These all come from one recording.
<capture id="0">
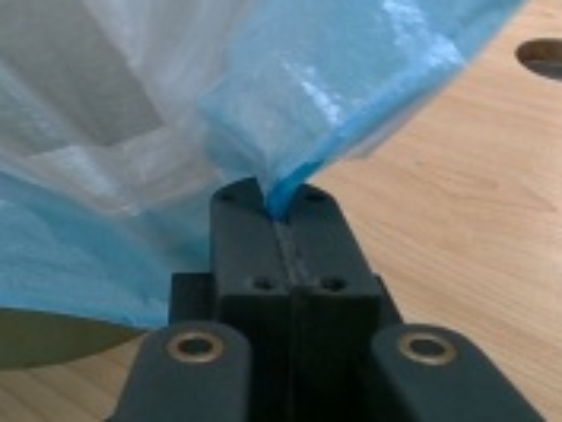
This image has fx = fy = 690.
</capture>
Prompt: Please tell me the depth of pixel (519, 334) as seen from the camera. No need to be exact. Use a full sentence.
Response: Pixel (519, 334) has a depth from the camera of 25 centimetres.

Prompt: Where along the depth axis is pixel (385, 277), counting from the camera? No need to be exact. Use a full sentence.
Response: Measured from the camera, pixel (385, 277) is 27 centimetres away.

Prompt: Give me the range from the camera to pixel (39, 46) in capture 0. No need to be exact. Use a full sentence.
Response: The photo places pixel (39, 46) in capture 0 at a depth of 12 centimetres.

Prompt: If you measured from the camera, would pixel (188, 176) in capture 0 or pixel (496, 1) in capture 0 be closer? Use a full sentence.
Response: Comparing how far pixel (188, 176) in capture 0 and pixel (496, 1) in capture 0 are from the camera, the nearer is pixel (496, 1) in capture 0.

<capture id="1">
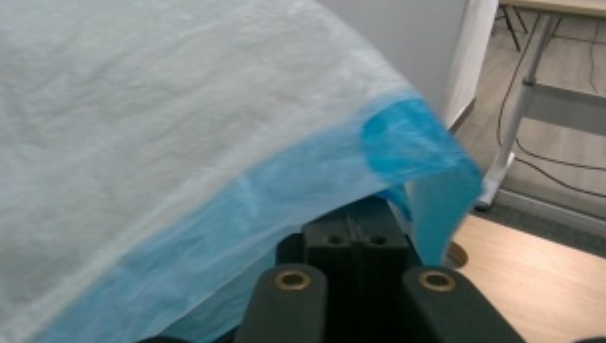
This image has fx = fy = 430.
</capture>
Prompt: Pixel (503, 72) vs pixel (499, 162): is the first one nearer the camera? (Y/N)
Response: N

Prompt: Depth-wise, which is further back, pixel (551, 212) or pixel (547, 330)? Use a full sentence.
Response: Between pixel (551, 212) and pixel (547, 330), the one lying at greater depth is pixel (551, 212).

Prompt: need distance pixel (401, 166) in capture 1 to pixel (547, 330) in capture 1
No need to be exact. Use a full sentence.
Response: Measured point to point, pixel (401, 166) in capture 1 and pixel (547, 330) in capture 1 are 34 centimetres apart.

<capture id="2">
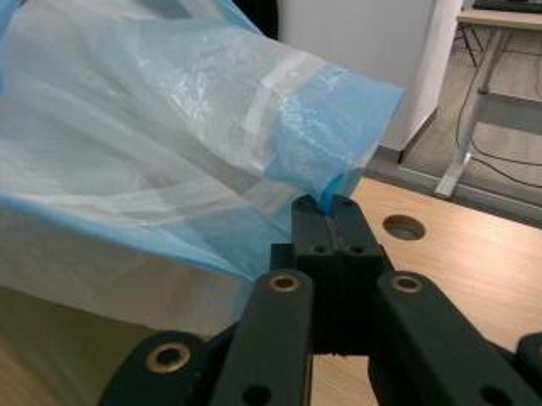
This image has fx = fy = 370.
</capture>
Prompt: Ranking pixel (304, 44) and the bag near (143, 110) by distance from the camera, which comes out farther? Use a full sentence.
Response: Out of pixel (304, 44) and the bag near (143, 110), the one further from the camera is pixel (304, 44).

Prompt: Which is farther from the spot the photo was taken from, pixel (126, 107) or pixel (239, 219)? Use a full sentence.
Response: Seen from the camera, of pixel (126, 107) and pixel (239, 219) the further one is pixel (126, 107).

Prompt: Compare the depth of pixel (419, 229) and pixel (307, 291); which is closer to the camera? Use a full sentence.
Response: Looking at pixel (419, 229) and pixel (307, 291), the camera sits closer to pixel (307, 291).

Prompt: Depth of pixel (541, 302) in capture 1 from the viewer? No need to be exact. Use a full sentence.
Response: Pixel (541, 302) in capture 1 has a depth from the camera of 38 centimetres.

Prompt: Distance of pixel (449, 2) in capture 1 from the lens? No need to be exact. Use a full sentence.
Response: The range from the camera to pixel (449, 2) in capture 1 is 159 centimetres.

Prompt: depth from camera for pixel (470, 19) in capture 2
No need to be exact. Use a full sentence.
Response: In camera coordinates, pixel (470, 19) in capture 2 has a depth of 120 centimetres.

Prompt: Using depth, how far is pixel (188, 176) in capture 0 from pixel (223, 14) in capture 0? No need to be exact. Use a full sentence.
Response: Pixel (188, 176) in capture 0 and pixel (223, 14) in capture 0 are 3 centimetres apart.

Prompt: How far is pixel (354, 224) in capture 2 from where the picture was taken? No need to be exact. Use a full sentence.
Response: Pixel (354, 224) in capture 2 sits 9 centimetres from the camera.

